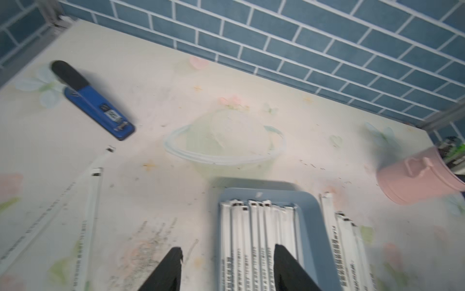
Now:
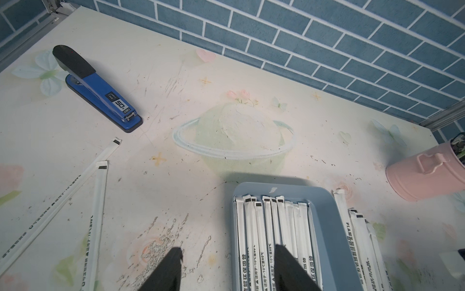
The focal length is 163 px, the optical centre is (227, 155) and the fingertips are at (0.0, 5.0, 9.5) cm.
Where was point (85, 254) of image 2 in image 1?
[77, 256]
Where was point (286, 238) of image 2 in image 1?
[271, 241]
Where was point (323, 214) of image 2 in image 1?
[309, 218]
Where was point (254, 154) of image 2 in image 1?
[243, 159]
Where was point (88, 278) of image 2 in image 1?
[80, 279]
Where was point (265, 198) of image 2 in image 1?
[252, 203]
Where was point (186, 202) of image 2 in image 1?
[174, 207]
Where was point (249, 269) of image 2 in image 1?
[232, 271]
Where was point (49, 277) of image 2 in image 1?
[45, 277]
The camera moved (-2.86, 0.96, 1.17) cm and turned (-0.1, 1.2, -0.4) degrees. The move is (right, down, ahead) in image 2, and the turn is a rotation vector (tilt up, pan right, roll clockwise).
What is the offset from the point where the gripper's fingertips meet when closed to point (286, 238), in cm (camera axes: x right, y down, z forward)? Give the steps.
In image 1: (271, 241)
Lens distortion: small
Without the rotation = (271, 241) rotated by (0.1, -1.2, 0.4) degrees = (267, 240)
Shift in x = 267 - 286 = -19 px
Pixels from centre = 267 - 227 = 40 px
Depth = (focal length * move right - pixels from centre * move ahead) / shift = (163 * (-2.86) - 40 * 1.17) / (-19) = (-466.18 - 46.8) / (-19) = -512.98 / (-19) = 27.0 cm
Right of the camera: about 9.9 cm
Down from the camera: about 12.8 cm
Offset = (right, down, depth) - fingertips = (9.9, 12.8, 27.0) - (0.0, 5.0, 9.5) = (9.9, 7.8, 17.5) cm
Would closing now pinch that exact spot? no
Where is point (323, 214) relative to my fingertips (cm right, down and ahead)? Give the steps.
In image 1: (309, 218)
Lens distortion: small
Without the rotation = (309, 218) rotated by (0.1, -1.2, 0.4) degrees = (304, 218)
Shift in x = 304 - 323 = -19 px
Pixels from centre = 304 - 227 = 77 px
Depth = (focal length * move right - pixels from centre * move ahead) / shift = (163 * (-2.86) - 77 * 1.17) / (-19) = (-466.18 - 90.09) / (-19) = -556.27 / (-19) = 29.3 cm
Right of the camera: about 17.4 cm
Down from the camera: about 9.9 cm
Offset = (right, down, depth) - fingertips = (17.4, 9.9, 29.3) - (0.0, 5.0, 9.5) = (17.4, 4.9, 19.8) cm
Would closing now pinch that exact spot? no
